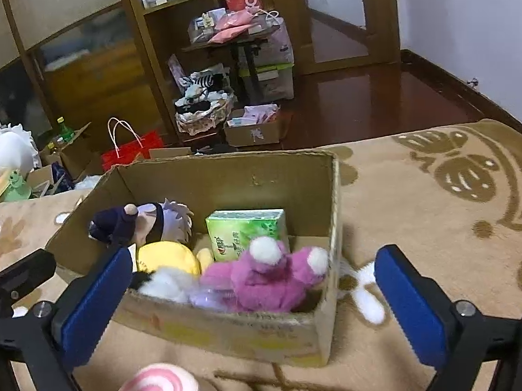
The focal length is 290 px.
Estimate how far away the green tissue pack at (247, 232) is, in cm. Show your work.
Physical size ~ 7.4 cm
Edges: (209, 237), (286, 227)
Size in the image = sqrt((286 - 209)**2 + (237 - 227)**2) = 78 px
Depth = focal length * physical size / size in the image = 290 * 7.4 / 78 = 27.5 cm
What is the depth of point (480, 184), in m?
0.280
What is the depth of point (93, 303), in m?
0.072
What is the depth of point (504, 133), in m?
0.356
